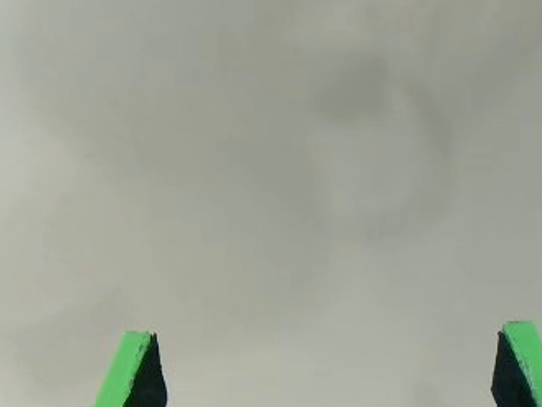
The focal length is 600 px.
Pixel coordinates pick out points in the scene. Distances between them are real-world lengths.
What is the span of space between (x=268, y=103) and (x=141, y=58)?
0.233 feet

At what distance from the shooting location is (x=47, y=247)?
0.324m

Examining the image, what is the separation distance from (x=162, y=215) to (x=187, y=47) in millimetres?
89

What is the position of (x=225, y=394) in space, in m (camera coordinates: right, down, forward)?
(-0.027, 0.108, 0.330)

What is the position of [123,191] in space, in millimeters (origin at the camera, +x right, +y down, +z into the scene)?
(-79, -6, 315)

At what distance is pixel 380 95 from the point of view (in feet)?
0.969

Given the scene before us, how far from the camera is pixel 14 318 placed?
0.334 m

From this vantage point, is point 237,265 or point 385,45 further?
point 237,265

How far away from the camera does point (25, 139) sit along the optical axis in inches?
12.39

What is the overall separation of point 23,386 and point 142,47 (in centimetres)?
21.6

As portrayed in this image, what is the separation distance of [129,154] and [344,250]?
123 millimetres

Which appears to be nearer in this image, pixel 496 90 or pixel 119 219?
pixel 496 90

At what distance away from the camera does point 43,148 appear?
0.315 meters

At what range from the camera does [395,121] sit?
0.297 metres

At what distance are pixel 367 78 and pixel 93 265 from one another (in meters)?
0.179

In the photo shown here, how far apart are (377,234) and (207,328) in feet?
0.347

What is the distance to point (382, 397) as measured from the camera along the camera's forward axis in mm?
323

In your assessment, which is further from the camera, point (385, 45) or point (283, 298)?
point (283, 298)

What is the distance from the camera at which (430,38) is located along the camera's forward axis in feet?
0.945

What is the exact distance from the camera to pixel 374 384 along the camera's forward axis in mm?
322

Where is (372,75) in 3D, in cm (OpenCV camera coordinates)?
(5.1, -6.4, 29.4)
